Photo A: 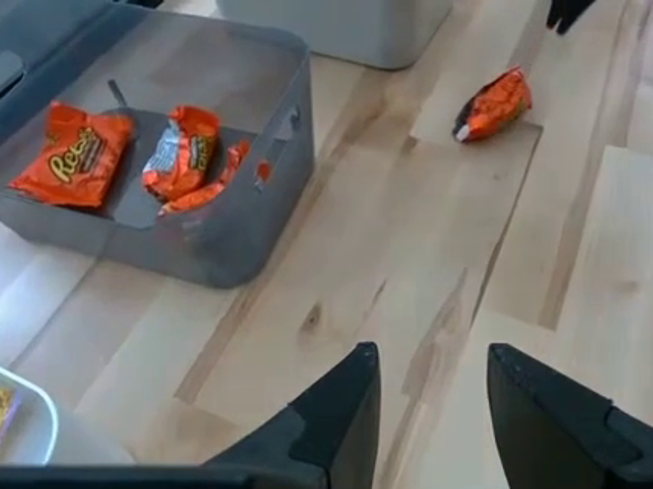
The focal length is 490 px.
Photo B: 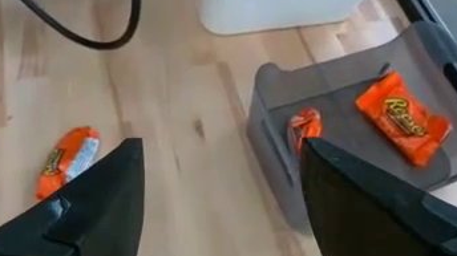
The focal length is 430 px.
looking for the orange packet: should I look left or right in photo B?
Right
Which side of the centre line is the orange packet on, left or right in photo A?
Left
